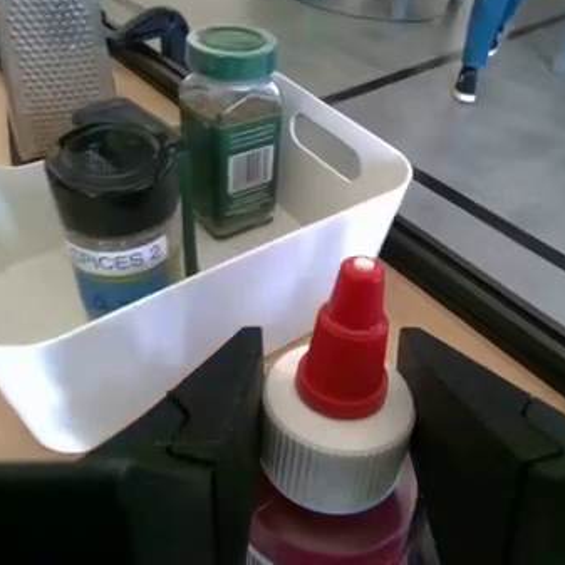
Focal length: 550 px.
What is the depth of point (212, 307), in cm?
20.3
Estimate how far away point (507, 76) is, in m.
2.65
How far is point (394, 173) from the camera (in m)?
0.26
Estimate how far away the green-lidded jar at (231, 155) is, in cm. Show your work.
Physical span ~ 11.2 cm
Endpoints: (231, 25), (231, 235)
Span in pixels = 235 - 25 = 210 px
Depth = focal length * physical span / span in pixels = 550 * 11.2 / 210 = 29.3 cm
